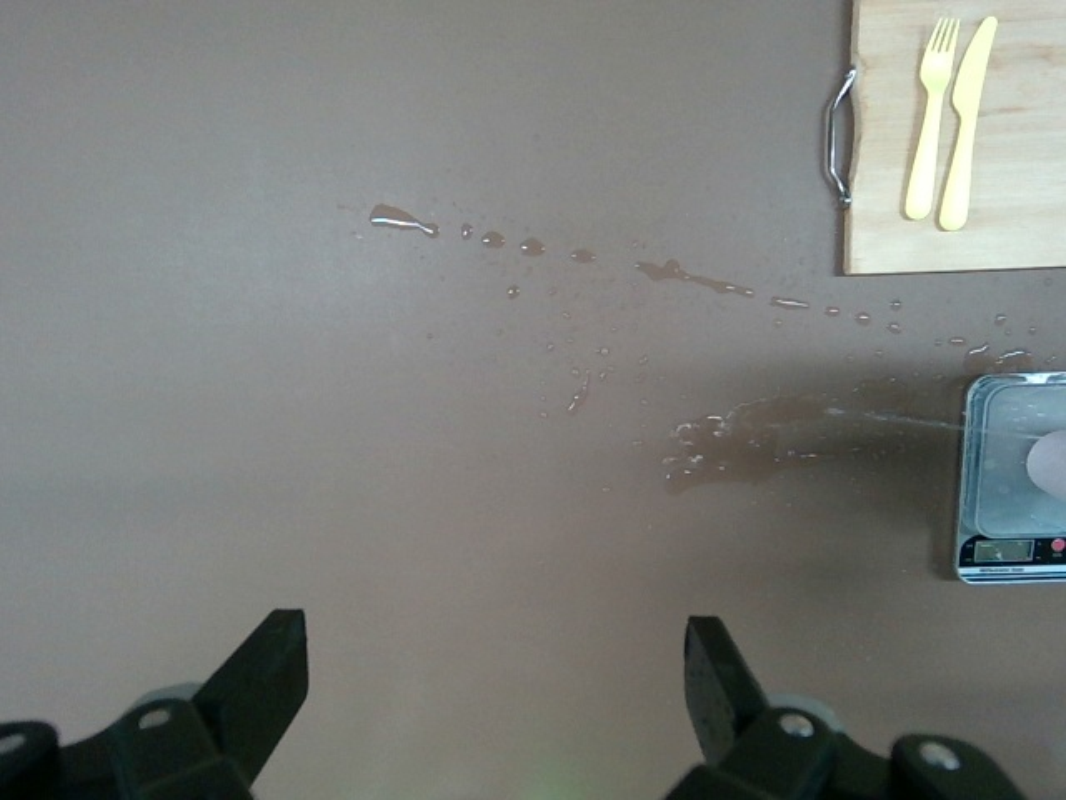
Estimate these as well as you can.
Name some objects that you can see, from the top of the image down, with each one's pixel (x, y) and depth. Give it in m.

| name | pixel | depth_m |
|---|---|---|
| yellow fork | [936, 62] | 0.541 |
| yellow knife | [971, 72] | 0.542 |
| wooden cutting board | [1018, 212] | 0.562 |
| digital kitchen scale | [1011, 509] | 0.584 |

